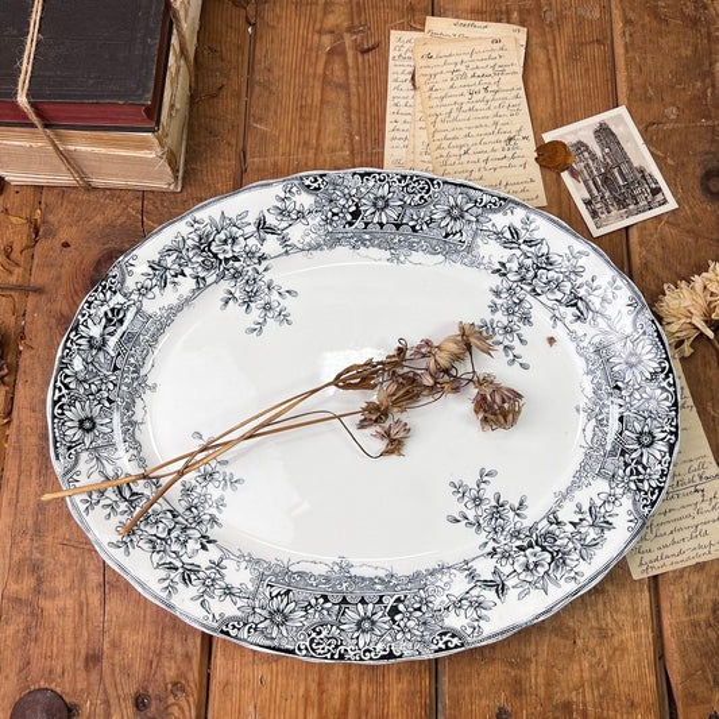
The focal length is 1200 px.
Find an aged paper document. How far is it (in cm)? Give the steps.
Location: (478, 113)
Endpoints: (444, 39), (530, 204)
Size in pixels = sqrt((530 - 444)^2 + (204 - 39)^2) = 186 px
Actual size ≈ 12.8 cm
Distance from the camera = focal length * actual size / size in pixels = 1200 * 12.8 / 186 = 82.6 cm
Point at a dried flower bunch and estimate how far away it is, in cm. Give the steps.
Location: (379, 412)
Endpoints: (43, 497), (493, 375)
Size in pixels = sqrt((493 - 43)^2 + (497 - 375)^2) = 466 px
Actual size ≈ 29.4 cm
Distance from the camera = focal length * actual size / size in pixels = 1200 * 29.4 / 466 = 75.7 cm
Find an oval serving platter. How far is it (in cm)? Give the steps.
Location: (317, 489)
Endpoints: (47, 408), (673, 424)
Size in pixels = sqrt((673 - 47)^2 + (424 - 408)^2) = 626 px
Actual size ≈ 40.0 cm
Distance from the camera = focal length * actual size / size in pixels = 1200 * 40.0 / 626 = 76.7 cm
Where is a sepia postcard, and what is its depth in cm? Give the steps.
Location: (613, 171)
Endpoints: (584, 120), (638, 221)
Size in pixels = sqrt((638 - 584)^2 + (221 - 120)^2) = 115 px
Actual size ≈ 7.8 cm
Distance from the camera = focal length * actual size / size in pixels = 1200 * 7.8 / 115 = 81.4 cm
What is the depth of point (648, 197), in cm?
81.3
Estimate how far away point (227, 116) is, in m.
0.83
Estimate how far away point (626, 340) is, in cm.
76.1
